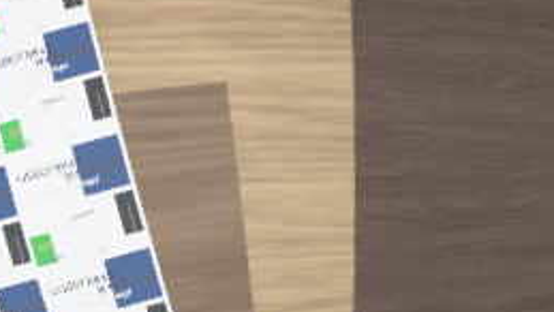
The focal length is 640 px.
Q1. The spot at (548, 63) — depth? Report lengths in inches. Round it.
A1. I'd estimate 53 inches.

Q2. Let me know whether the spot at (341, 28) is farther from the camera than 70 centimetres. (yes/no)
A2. no

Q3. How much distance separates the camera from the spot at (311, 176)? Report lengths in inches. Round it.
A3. Its depth is about 15 inches.

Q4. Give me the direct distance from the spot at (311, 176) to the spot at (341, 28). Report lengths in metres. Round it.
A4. Looks like 0.09 metres.

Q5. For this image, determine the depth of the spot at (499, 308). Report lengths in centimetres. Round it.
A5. The spot at (499, 308) sits about 130 centimetres away.

